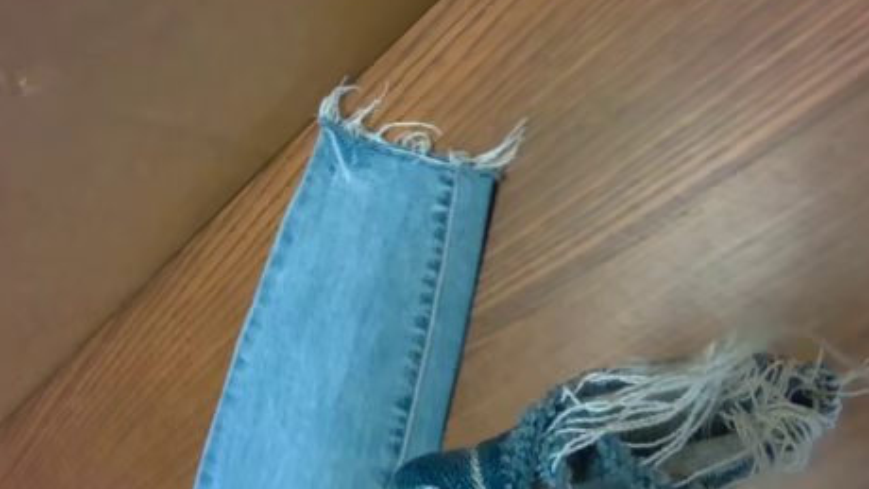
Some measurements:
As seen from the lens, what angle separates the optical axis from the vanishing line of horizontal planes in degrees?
59°
